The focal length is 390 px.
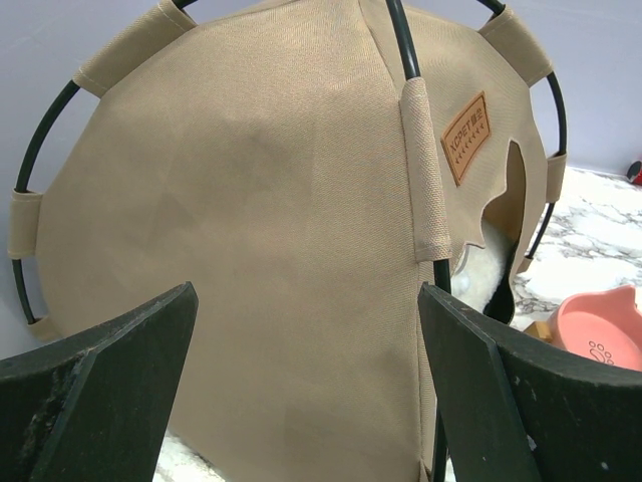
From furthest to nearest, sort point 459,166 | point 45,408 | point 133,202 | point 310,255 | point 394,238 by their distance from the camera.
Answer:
1. point 133,202
2. point 459,166
3. point 310,255
4. point 394,238
5. point 45,408

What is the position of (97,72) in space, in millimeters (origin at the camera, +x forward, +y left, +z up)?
(219, 127, 97)

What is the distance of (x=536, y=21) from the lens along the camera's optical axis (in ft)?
1.80

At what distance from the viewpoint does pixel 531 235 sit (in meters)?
0.41

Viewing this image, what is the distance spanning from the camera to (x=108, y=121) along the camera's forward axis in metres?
0.23

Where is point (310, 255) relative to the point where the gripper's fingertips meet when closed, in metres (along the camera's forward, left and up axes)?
(0.049, 0.000, 0.014)

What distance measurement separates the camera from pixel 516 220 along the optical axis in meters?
0.39

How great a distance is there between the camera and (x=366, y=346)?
192 millimetres

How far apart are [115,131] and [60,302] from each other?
0.20m

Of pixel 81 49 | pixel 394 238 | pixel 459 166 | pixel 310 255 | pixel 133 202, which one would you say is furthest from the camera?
pixel 81 49

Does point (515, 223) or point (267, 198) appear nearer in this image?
point (267, 198)

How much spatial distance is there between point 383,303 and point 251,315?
0.09m

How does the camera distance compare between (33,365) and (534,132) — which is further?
(534,132)

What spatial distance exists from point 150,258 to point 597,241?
0.63m

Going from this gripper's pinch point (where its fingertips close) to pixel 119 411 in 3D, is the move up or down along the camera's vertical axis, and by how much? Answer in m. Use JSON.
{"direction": "down", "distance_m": 0.021}

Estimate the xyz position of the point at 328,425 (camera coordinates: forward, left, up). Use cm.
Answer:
(22.0, -0.3, -10.1)

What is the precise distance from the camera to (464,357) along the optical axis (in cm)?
10.3

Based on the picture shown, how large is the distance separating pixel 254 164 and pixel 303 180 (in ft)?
0.10

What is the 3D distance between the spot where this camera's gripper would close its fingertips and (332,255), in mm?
46

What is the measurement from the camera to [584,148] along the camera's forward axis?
0.70m

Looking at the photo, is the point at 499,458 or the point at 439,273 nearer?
the point at 499,458

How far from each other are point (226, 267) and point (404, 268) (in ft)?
0.36

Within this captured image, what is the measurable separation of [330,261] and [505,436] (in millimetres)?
122

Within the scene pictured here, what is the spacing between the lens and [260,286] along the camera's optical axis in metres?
0.22

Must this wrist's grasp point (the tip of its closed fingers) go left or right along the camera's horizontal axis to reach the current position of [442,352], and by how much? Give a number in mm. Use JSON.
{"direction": "right", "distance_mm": 43}

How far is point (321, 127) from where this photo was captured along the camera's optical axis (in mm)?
185

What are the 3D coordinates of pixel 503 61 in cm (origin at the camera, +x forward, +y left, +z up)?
(26.5, -12.2, 12.5)
